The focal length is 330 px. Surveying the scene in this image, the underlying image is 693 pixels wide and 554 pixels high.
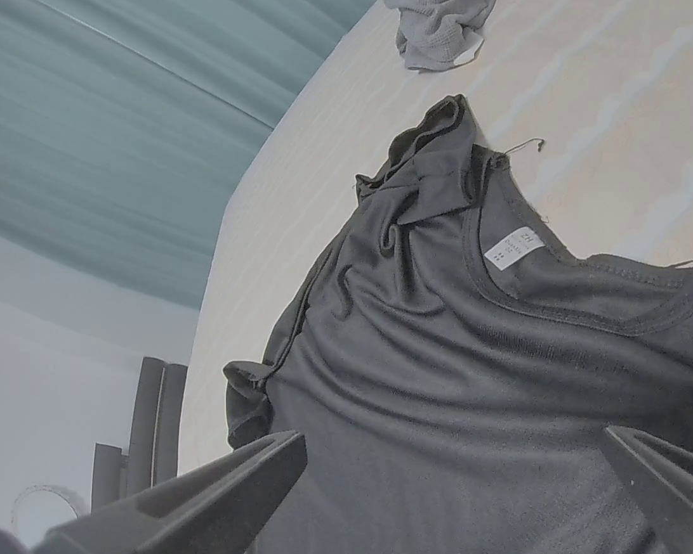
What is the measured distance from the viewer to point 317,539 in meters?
0.24

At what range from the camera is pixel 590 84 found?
0.535 feet

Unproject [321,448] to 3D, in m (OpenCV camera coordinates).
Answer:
(-0.028, 0.151, 0.280)

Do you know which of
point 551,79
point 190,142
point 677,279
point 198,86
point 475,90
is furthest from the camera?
point 190,142

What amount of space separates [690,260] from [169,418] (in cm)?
261.0

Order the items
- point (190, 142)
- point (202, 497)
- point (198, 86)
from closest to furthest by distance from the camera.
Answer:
point (202, 497) < point (198, 86) < point (190, 142)

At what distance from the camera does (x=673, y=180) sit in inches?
4.18

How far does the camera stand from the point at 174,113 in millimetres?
1497

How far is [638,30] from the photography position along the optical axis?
13.6cm

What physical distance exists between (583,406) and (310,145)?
2.239 feet

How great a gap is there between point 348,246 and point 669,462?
28.8 cm

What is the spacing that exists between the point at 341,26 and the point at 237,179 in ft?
3.15

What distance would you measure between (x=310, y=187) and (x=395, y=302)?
36.1 centimetres

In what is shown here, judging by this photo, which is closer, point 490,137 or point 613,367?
point 613,367

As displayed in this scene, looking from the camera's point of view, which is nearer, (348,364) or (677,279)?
(677,279)

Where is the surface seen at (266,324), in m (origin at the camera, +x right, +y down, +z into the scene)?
(-0.120, 0.069, 0.501)

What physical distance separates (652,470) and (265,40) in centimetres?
170.2

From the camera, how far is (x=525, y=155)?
0.642ft

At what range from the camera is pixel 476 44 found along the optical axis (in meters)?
0.29

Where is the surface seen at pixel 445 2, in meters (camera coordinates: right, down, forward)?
(0.091, -0.312, 0.291)

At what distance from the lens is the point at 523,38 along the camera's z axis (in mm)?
238

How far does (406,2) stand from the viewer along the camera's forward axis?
1.013 feet
